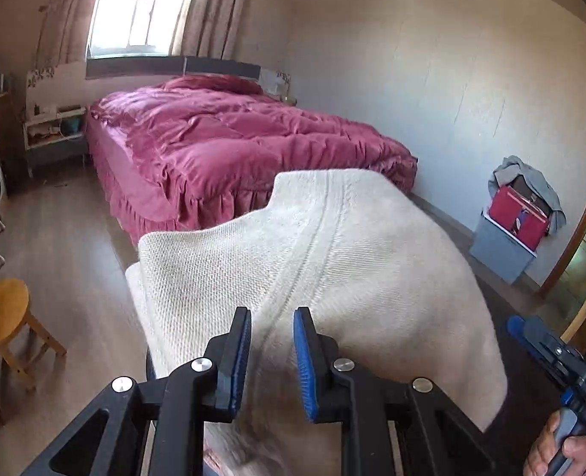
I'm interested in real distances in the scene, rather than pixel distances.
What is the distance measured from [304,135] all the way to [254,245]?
29.08 inches

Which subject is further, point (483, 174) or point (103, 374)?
point (483, 174)

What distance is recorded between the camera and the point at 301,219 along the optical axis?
0.593 feet

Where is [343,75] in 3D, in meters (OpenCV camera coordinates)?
(0.551, -1.666, 2.295)

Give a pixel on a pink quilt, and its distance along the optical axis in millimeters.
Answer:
(234,138), 672 millimeters

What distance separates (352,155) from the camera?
92.3 centimetres

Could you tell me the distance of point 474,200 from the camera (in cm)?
190.0

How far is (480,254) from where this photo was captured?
1.675 meters

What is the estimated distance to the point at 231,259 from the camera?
0.505 ft

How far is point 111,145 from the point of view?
0.799 meters

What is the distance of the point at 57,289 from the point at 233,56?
2.530m

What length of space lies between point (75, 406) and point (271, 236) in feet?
2.411

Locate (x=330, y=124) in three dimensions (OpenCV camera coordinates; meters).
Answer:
(0.183, -0.530, 1.148)

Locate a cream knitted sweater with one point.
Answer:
(320,271)

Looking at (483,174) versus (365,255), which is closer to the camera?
(365,255)

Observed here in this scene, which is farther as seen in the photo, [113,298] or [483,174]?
[483,174]

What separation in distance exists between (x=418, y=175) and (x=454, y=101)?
797 mm

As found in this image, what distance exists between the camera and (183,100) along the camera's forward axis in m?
0.903

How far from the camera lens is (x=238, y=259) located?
15.4 cm

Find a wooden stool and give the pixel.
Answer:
(0,309)
